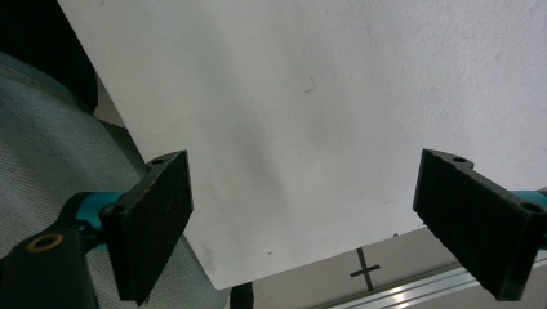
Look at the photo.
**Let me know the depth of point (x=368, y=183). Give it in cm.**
The depth is 15.8 cm.

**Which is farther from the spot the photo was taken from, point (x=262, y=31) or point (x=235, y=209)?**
Point (x=235, y=209) lies farther out.

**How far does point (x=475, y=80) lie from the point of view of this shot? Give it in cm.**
14.4 cm from the camera.

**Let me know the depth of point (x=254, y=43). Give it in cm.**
Roughly 13.5 cm.

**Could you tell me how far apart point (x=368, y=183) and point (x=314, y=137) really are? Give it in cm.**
roughly 4.2 cm

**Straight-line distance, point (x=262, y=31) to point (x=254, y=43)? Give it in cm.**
~0.6 cm

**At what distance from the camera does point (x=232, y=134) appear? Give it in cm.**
Approximately 14.9 cm.

